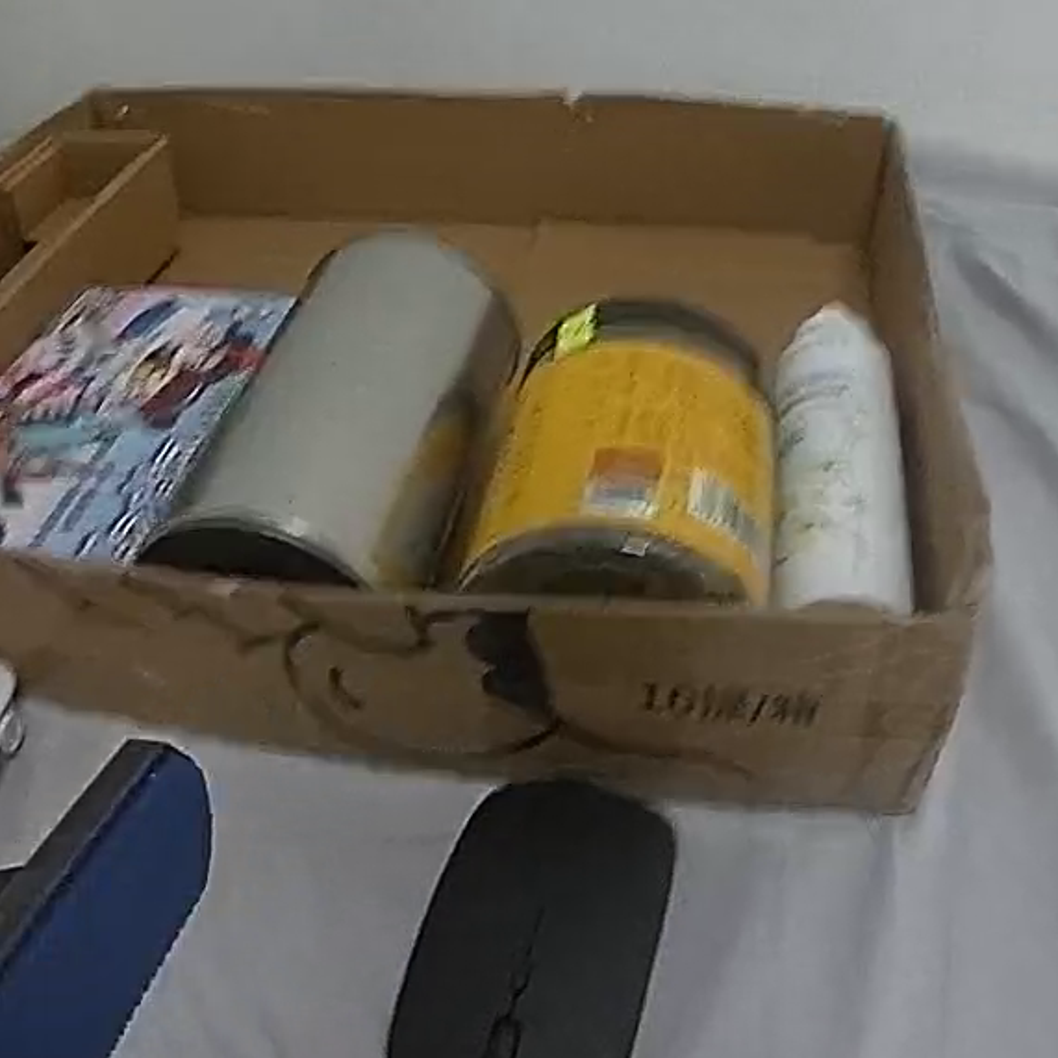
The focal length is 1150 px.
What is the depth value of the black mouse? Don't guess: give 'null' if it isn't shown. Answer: 22.5cm.
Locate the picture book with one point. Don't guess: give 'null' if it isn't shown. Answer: <112, 423>
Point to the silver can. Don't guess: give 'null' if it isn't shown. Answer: <362, 414>
